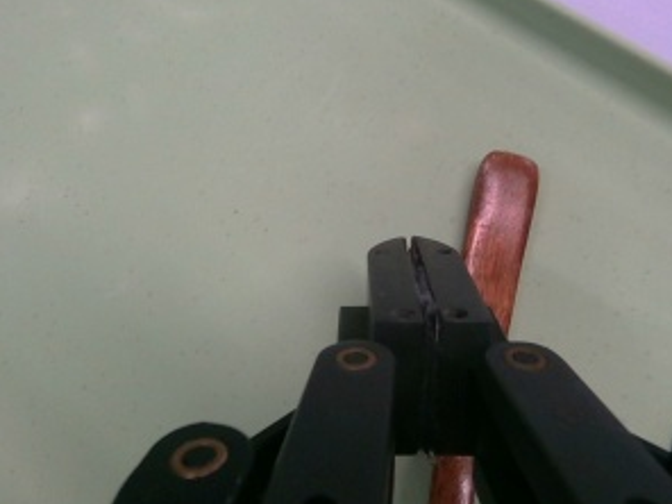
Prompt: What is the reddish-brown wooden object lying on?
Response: It is lying on a pale greenish-grey surface.

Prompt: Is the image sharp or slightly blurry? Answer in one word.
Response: Blurry

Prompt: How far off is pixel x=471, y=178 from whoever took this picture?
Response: 13.6 centimeters.

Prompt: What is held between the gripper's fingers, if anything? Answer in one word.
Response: Nothing

